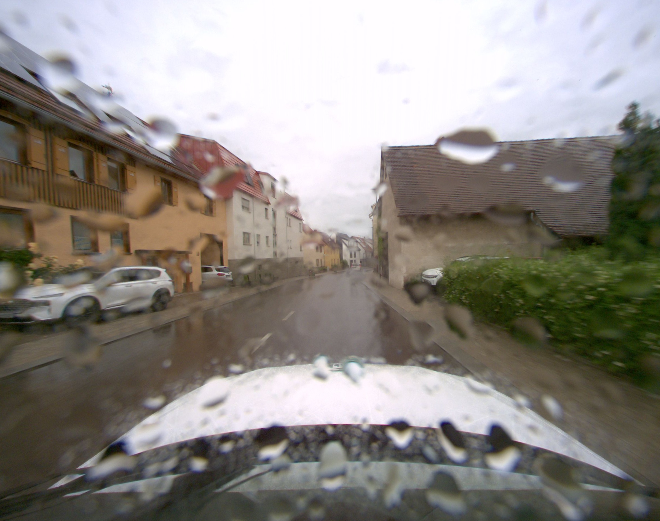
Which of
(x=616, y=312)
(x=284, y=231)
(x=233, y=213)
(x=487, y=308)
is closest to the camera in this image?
(x=616, y=312)

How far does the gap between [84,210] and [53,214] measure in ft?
3.55

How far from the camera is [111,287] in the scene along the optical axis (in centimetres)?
812

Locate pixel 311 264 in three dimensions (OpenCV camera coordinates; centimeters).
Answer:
(-343, 70, 5096)

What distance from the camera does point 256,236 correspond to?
2495 cm

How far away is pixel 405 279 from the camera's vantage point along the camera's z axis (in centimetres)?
1454

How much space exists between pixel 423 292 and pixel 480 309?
6.54m

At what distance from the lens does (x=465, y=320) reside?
6.52 metres

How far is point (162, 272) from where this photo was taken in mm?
10400

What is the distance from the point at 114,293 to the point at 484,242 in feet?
53.2

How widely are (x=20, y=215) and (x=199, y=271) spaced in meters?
9.20

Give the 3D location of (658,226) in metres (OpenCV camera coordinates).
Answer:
(5.74, -0.59, 4.49)

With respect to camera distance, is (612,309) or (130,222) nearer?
(612,309)

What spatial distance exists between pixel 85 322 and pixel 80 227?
513 centimetres

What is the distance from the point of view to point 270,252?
2815cm

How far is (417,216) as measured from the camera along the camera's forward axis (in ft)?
46.1

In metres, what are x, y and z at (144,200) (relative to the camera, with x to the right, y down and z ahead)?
(-9.04, -2.88, 13.18)

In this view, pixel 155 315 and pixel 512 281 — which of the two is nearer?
pixel 512 281

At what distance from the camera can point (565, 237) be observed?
11617 mm

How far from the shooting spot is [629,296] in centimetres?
279

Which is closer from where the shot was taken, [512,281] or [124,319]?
[512,281]

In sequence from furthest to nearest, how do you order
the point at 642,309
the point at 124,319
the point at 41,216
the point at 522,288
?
the point at 41,216 > the point at 124,319 > the point at 522,288 > the point at 642,309

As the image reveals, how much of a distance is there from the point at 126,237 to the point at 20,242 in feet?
12.5
